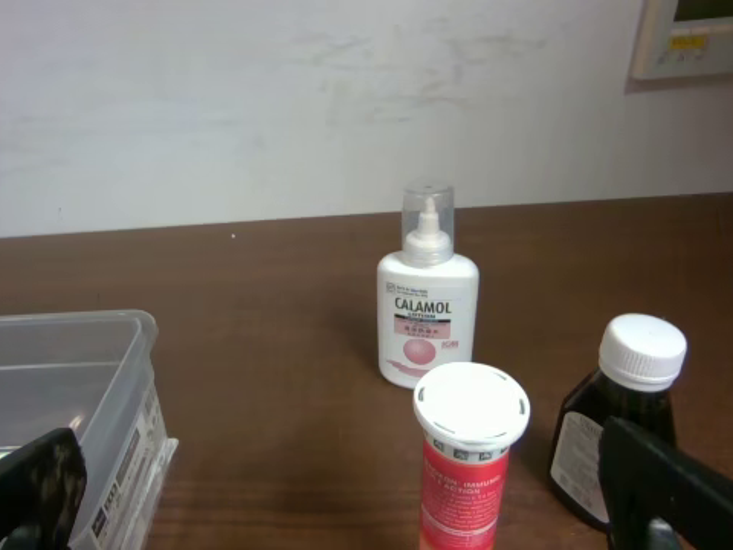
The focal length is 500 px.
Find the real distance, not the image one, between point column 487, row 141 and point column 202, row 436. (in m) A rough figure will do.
0.46 metres.
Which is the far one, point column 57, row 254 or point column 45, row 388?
Point column 57, row 254.
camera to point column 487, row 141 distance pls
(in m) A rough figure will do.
0.60 metres.
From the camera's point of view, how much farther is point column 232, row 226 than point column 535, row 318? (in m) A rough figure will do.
0.19 metres.
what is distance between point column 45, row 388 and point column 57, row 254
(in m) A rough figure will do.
0.34 metres.
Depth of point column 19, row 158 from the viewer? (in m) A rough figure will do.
0.56 metres.
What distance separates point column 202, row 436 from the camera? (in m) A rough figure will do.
0.32 metres.
